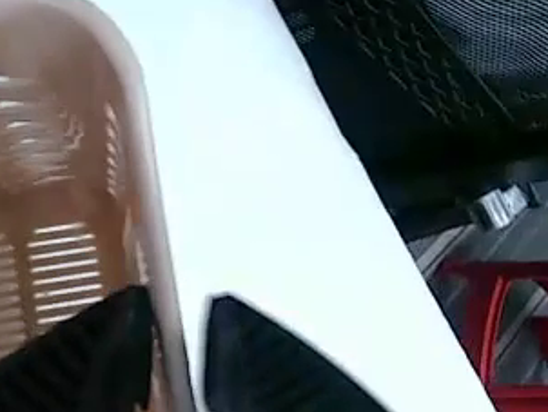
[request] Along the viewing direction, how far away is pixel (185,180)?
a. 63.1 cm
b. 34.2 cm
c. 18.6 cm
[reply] b. 34.2 cm
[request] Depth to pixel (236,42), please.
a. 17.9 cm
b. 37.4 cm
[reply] b. 37.4 cm
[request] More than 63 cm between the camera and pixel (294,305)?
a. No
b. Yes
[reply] a. No
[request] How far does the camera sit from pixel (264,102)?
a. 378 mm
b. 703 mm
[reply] a. 378 mm
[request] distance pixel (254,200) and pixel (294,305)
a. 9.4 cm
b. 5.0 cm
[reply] b. 5.0 cm
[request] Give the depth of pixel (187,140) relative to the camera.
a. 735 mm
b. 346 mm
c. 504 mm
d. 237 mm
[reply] b. 346 mm
